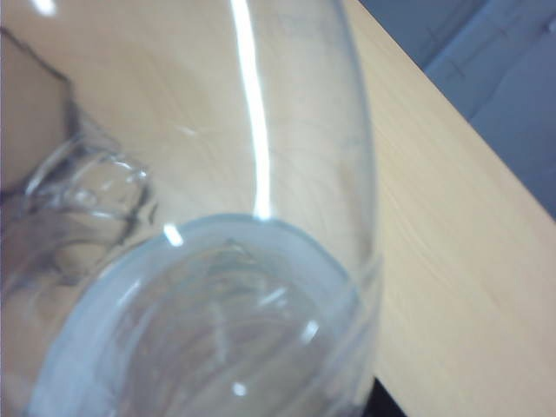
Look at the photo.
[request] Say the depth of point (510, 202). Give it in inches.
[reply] 17.3 inches
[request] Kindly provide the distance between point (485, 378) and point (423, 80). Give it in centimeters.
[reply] 34.8 centimeters
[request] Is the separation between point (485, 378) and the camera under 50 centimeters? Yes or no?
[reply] yes
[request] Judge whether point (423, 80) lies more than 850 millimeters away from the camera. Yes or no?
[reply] no
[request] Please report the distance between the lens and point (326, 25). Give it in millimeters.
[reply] 452 millimeters
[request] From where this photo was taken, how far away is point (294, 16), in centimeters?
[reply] 43.1 centimeters
